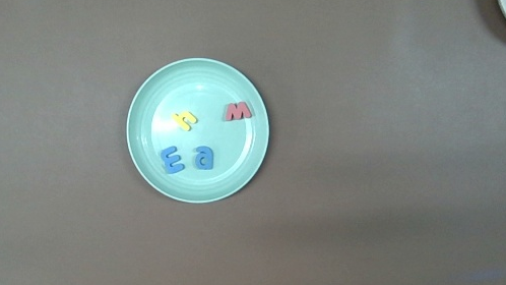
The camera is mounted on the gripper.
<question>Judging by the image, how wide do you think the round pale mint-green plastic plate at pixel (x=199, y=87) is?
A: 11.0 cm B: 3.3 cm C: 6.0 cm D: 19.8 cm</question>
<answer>D</answer>
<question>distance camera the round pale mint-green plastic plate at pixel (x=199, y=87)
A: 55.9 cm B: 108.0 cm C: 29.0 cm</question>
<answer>A</answer>
